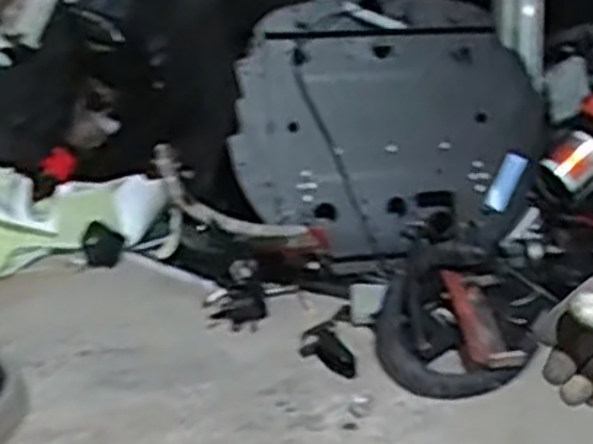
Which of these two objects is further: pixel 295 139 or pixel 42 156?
pixel 42 156

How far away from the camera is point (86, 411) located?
1.370 m

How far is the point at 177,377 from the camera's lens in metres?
1.384

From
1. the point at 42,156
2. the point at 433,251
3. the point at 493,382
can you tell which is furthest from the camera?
the point at 42,156

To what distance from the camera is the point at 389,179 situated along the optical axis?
1.449 metres

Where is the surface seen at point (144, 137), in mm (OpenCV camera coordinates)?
(-296, -165, 1779)

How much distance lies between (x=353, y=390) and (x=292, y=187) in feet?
1.123

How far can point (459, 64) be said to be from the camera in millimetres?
1430

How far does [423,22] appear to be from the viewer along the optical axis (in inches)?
56.65

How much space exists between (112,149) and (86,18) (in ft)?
1.018

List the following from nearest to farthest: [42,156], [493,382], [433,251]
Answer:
[493,382]
[433,251]
[42,156]

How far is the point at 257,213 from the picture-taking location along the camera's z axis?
4.711 ft

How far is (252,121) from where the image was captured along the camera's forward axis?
1.440 meters

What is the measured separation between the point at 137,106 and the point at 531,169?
799mm

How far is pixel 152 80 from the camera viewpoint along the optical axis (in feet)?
5.732

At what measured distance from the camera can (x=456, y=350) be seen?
4.332 ft

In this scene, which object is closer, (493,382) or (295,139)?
(493,382)

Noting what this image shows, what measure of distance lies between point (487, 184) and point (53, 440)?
2.532 feet

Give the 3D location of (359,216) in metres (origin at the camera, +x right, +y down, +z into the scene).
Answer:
(0.102, -0.009, 1.459)

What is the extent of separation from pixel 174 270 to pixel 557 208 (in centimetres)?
64.6

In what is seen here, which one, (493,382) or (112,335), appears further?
(112,335)

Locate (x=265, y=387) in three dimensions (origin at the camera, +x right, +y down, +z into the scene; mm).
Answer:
(-47, 253, 1368)

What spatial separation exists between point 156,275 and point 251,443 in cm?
38.0
